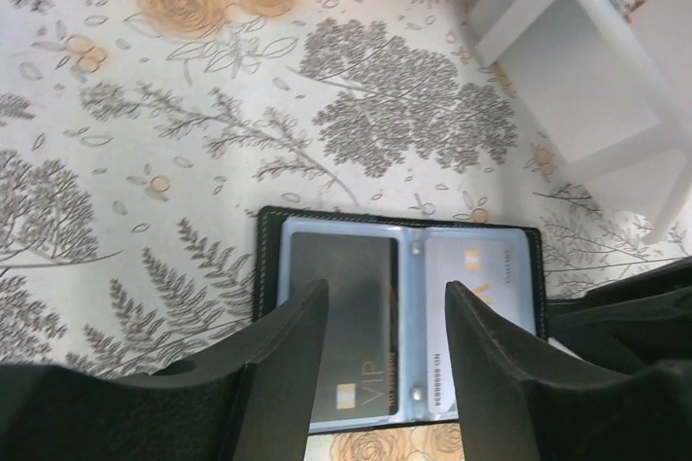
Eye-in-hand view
What's the fingertip-to-target distance if the target is the pale credit card? No need to be exact. Say it as you would aloud.
=> eight centimetres
